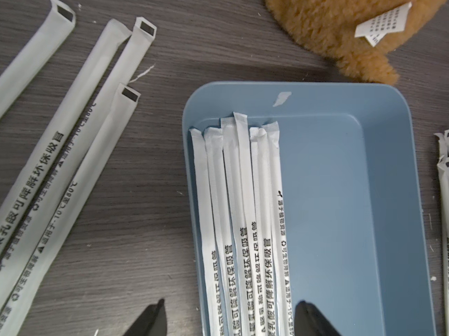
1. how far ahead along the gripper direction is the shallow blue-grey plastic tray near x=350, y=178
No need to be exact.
13cm from the fingertips.
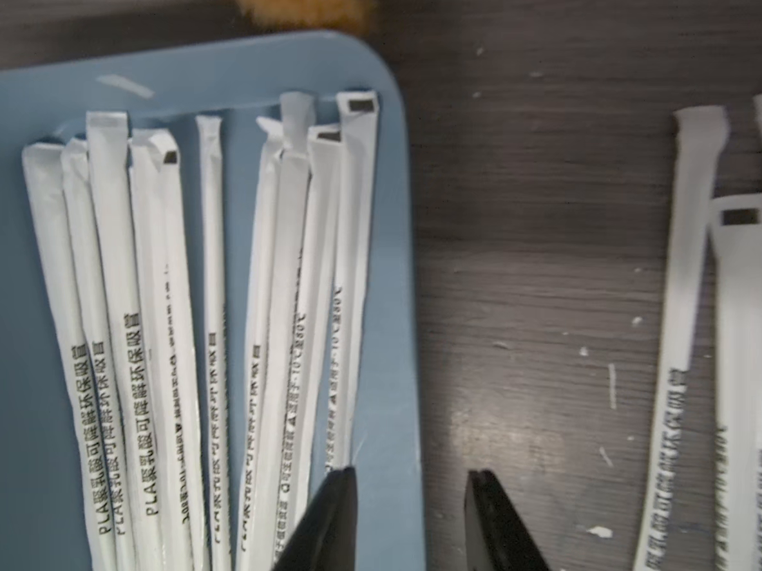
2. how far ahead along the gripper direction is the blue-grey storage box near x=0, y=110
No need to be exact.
10cm from the fingertips.
